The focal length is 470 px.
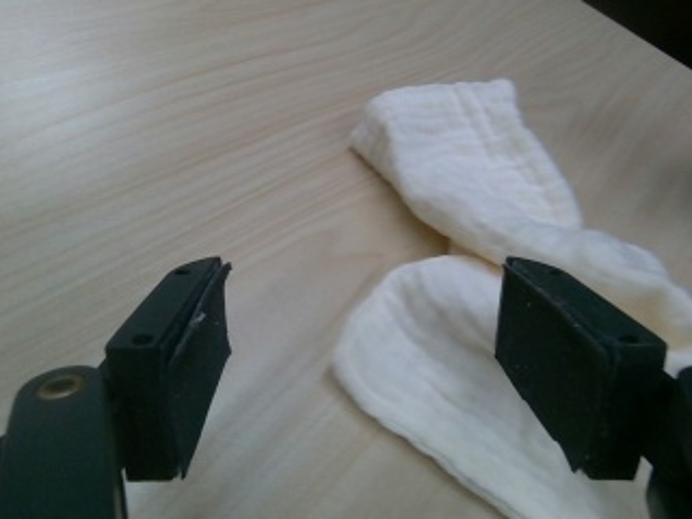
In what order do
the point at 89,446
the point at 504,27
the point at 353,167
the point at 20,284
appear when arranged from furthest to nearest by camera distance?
the point at 504,27 → the point at 353,167 → the point at 20,284 → the point at 89,446

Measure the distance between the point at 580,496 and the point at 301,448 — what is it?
0.101 meters

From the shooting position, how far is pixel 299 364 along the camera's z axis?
0.538 ft

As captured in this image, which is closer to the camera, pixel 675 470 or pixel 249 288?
pixel 675 470

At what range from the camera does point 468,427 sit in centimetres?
17.1

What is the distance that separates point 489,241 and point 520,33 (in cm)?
27.3

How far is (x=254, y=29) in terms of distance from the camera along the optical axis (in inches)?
10.90

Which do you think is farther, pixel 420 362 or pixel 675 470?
pixel 420 362

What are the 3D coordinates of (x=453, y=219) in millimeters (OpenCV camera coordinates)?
(44, -17, 200)

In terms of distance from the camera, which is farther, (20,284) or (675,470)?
(20,284)

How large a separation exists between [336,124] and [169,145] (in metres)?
0.088

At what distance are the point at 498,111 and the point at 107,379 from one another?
0.211 meters

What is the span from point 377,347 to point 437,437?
38mm

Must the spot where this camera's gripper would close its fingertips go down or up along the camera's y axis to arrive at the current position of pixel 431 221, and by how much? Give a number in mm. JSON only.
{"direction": "up", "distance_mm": 24}

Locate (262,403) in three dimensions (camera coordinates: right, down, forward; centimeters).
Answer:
(-2.7, 4.7, 15.2)

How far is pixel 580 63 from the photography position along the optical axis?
0.384m

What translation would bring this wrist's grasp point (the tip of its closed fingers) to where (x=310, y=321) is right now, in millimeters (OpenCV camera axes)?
(-16, 15, 61)

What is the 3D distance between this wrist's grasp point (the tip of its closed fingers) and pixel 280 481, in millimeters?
69

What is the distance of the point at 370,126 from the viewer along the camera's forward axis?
223mm

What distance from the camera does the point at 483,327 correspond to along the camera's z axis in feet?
0.613

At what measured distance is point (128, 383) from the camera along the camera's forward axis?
0.066m

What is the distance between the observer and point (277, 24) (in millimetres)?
288

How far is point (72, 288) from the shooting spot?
0.153m

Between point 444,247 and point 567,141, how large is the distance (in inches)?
5.83

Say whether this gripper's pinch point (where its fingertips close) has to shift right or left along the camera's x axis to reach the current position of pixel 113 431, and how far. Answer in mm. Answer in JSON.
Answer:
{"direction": "left", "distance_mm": 32}

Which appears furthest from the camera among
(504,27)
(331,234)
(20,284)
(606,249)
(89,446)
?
(504,27)

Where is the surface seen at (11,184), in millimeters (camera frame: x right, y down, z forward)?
(-126, -28, 168)
